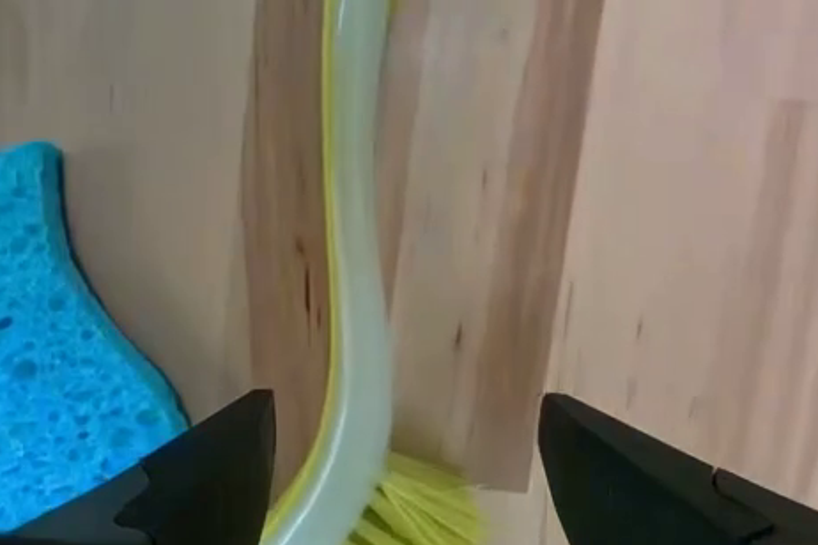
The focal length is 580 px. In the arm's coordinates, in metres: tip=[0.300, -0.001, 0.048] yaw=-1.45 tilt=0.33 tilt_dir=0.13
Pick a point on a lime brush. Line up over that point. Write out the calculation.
Lime brush: at (349, 462)
Going straight down, the gripper lands at: (405, 390)
Error right in the image ≈ -0.015 m
Error up in the image ≈ -0.014 m
Image right, in the arm's axes = (cos(yaw), sin(yaw)) = (cos(-1.45), sin(-1.45)) = (0.121, -0.993)
Image up, in the arm's axes = (-sin(yaw), cos(yaw)) = (0.993, 0.121)
Move = error right × image right + error up × image up = -0.015 × (0.121, -0.993) + (-0.014) × (0.993, 0.121) = (-0.016, 0.013) m
Goal = tip + move = (0.300, -0.001) + (-0.016, 0.013) = (0.284, 0.012) m
Distance to move = √((-0.016)² + 0.013²) = 0.021 m
Lined up before moving (within 0.02 m)? 0.021 ≥ 0.02, so no
